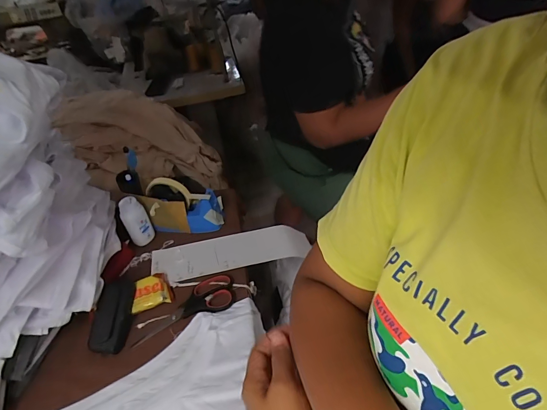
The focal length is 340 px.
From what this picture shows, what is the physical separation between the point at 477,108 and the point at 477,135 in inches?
0.76

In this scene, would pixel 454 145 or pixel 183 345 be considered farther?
pixel 183 345

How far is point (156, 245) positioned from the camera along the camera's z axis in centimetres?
65.5

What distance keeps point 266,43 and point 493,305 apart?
0.835 meters

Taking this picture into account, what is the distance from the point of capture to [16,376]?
1.506 feet

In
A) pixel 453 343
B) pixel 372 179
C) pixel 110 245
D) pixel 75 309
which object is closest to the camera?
pixel 453 343

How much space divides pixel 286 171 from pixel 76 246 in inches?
24.80

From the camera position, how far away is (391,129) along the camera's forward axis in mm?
251

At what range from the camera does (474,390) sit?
184mm

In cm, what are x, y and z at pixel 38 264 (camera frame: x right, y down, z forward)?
(-31.7, 8.0, 44.7)

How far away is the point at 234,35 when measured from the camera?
1.745 meters

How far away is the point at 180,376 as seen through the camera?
0.476 metres

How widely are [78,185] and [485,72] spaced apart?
0.554 m

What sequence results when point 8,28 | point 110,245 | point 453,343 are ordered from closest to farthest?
point 453,343
point 110,245
point 8,28

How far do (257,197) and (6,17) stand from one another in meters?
1.480

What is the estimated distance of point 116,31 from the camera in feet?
4.934

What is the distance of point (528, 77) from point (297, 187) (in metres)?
0.861

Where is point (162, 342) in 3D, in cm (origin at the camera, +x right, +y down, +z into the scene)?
(-16.9, 21.0, 51.3)

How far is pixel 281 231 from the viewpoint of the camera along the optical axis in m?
0.678

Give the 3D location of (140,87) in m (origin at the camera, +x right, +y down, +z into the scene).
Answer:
(-0.553, -0.488, 1.390)

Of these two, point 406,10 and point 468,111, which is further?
point 406,10

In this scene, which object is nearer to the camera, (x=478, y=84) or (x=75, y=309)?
(x=478, y=84)

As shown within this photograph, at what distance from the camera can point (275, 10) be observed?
31.32 inches
